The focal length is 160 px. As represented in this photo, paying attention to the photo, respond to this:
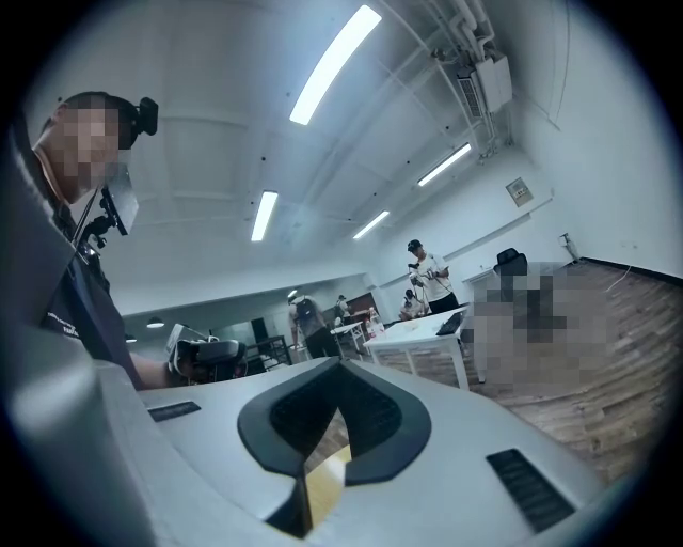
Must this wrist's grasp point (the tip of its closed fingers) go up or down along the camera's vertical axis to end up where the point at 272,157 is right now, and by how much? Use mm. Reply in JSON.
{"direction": "up", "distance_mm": 2023}

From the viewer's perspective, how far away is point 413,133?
7.559ft

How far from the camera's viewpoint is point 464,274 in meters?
3.702

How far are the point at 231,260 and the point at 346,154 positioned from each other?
353.9 centimetres

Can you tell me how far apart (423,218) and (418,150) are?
81.54 inches

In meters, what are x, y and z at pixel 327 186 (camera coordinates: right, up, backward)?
(-0.256, 1.691, -2.917)

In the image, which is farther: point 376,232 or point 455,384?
point 376,232

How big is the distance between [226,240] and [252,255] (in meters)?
0.792

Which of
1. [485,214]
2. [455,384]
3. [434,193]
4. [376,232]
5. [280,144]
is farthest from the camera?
[376,232]

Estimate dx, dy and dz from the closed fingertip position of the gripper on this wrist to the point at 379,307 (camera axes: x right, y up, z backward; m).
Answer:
(1.485, -1.231, -5.822)

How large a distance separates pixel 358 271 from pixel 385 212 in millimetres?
2761

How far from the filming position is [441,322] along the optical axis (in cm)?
121.2

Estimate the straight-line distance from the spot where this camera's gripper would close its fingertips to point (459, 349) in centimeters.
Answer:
118.1

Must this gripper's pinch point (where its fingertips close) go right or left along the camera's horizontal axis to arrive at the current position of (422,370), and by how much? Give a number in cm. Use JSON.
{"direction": "right", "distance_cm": 114.6}

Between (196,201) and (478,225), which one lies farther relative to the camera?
(478,225)

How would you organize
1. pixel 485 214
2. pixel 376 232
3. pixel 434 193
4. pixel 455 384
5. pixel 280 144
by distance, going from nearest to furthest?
pixel 455 384 < pixel 280 144 < pixel 485 214 < pixel 434 193 < pixel 376 232

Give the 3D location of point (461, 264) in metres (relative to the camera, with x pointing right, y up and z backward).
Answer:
(3.274, 0.237, -3.757)

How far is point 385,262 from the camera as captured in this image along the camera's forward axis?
5.630 meters

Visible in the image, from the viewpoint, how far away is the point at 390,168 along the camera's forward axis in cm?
310.7

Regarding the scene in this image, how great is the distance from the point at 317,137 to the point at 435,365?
3886 mm

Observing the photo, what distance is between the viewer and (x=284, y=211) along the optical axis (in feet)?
11.990

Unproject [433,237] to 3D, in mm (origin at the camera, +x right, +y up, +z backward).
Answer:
(2689, 1020, -4206)

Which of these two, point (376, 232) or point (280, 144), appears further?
point (376, 232)

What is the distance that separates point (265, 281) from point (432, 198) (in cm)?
517.6

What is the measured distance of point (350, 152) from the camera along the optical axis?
7.591 ft

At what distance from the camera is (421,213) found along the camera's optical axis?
437.5cm

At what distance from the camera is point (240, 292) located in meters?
3.548
